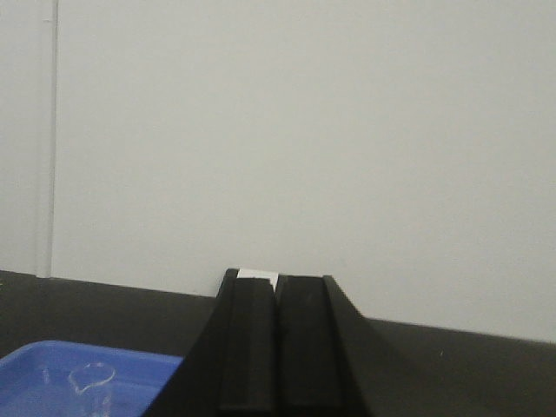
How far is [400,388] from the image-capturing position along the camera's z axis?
0.223 feet

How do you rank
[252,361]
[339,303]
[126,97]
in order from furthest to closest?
[126,97] → [339,303] → [252,361]

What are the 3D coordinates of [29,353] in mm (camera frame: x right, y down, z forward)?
(-333, 212, 584)

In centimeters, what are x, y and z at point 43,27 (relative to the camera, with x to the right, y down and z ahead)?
(-51.7, -37.3, 96.2)

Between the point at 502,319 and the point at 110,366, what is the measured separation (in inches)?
28.40

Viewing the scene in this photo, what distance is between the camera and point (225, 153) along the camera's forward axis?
0.92 m

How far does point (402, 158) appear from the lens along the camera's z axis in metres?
0.87

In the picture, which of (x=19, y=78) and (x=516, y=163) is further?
(x=19, y=78)

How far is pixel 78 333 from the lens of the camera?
28.27 inches

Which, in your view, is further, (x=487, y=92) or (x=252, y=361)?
(x=487, y=92)

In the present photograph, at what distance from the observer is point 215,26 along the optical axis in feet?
2.97

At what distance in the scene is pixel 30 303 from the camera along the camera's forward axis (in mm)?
831

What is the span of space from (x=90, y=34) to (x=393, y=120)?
2.216 ft

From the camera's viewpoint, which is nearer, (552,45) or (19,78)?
(552,45)

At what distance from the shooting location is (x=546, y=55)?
2.680 ft

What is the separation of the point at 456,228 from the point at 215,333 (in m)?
0.86

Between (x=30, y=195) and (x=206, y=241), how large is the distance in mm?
426

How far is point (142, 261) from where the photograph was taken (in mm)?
964

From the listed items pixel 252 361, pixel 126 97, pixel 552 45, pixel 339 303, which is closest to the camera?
pixel 252 361

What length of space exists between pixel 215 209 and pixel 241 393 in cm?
87.1

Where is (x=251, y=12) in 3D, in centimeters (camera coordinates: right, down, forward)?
(-5.3, -37.7, 89.2)

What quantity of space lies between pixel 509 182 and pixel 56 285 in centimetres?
96.0

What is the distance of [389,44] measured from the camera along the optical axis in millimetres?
856
